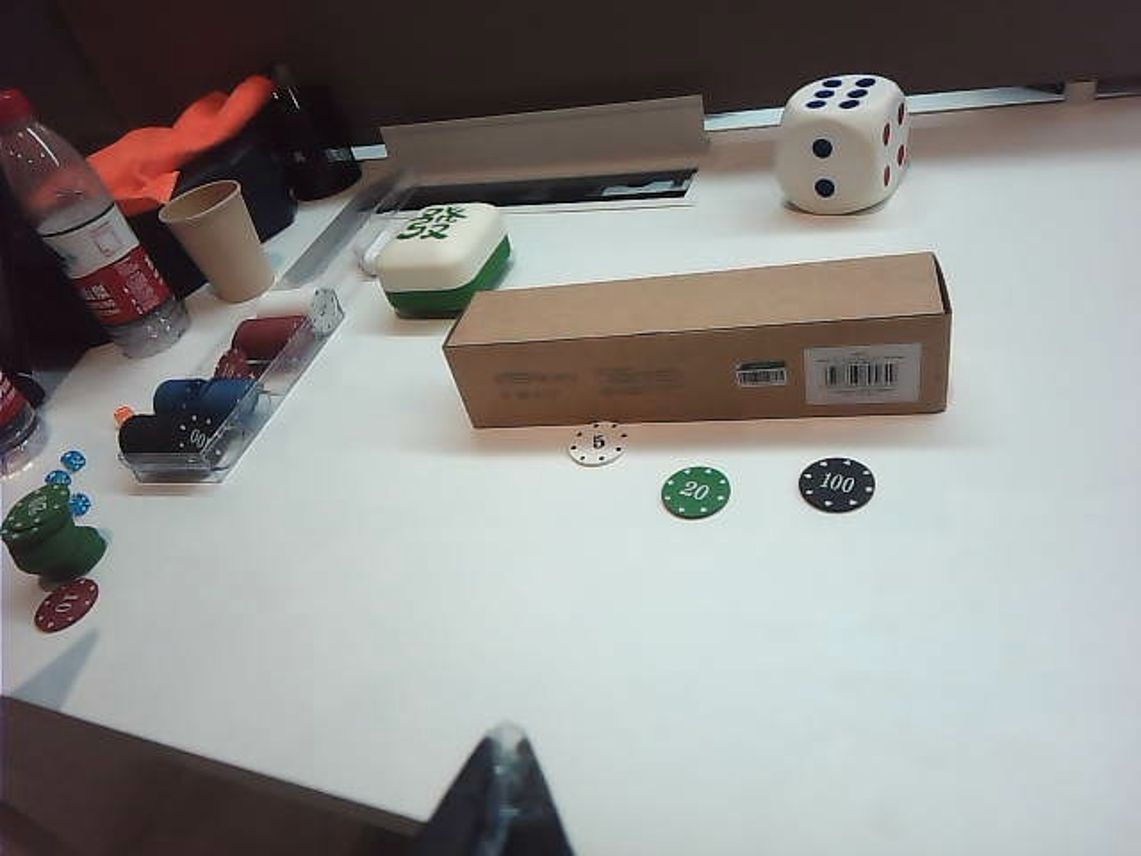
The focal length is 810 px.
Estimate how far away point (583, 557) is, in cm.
44.0
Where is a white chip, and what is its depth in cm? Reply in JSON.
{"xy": [596, 444], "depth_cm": 50.5}
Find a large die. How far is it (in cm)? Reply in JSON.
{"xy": [845, 123], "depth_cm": 60.1}
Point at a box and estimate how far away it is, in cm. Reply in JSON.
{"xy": [845, 337], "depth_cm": 44.2}
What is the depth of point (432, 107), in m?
0.912
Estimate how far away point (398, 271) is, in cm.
64.6
